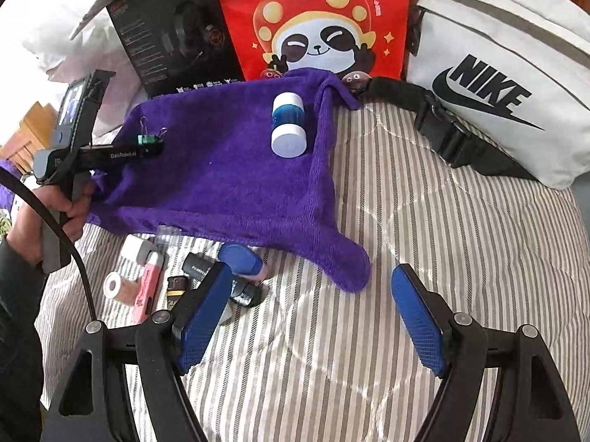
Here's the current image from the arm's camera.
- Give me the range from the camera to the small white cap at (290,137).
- I'd say 242 mm.
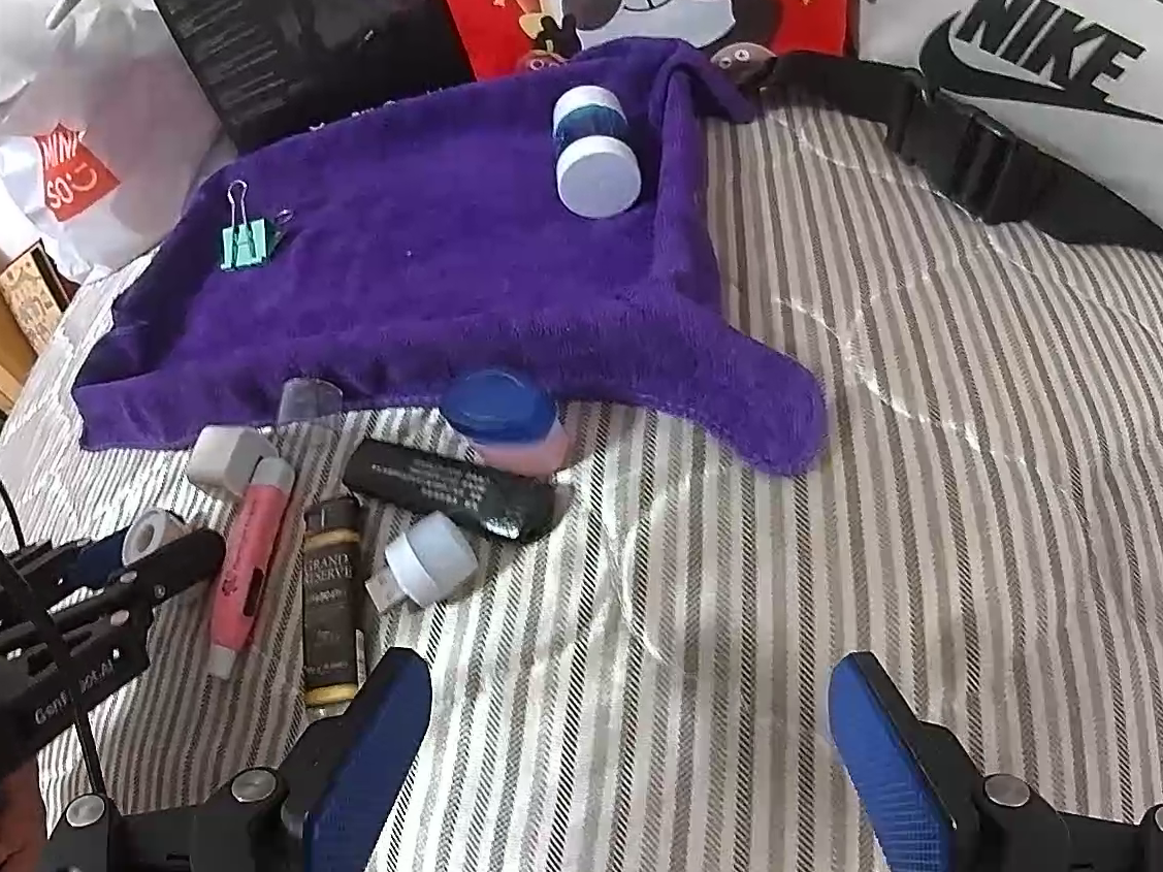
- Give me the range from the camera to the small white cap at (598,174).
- I'd say 244 mm.
